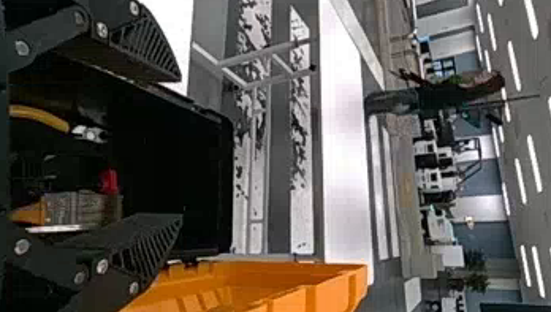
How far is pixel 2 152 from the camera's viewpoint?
0.091 metres

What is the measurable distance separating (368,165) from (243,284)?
14.897 ft

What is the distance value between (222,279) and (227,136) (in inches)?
7.07

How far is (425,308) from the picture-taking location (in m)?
7.914

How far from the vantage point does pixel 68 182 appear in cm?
41.1

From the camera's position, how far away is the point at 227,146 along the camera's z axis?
46.6 cm

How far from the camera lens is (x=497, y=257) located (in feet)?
35.253

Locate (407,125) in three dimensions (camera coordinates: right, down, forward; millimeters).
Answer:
(2467, -562, 6252)

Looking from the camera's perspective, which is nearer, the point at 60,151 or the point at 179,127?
the point at 60,151

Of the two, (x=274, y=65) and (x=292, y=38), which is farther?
(x=292, y=38)

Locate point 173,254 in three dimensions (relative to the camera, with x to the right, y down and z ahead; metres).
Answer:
(-0.103, 0.099, 0.358)

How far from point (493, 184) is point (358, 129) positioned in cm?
1124.5

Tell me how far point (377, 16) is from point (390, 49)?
69.7cm

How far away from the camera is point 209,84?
6.031ft

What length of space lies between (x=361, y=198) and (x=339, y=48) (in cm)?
69.1

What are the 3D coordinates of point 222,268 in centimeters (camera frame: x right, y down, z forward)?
(-6.3, 13.5, 42.3)

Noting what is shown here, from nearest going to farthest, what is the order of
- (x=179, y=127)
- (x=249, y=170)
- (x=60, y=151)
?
(x=60, y=151)
(x=179, y=127)
(x=249, y=170)

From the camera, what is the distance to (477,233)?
10.983m

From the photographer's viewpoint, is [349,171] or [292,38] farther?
[292,38]

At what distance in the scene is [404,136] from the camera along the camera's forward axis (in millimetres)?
6494

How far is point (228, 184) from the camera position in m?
0.461

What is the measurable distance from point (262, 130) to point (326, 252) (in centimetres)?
126.8

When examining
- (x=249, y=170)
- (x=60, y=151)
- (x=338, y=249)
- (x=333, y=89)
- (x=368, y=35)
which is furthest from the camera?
(x=368, y=35)
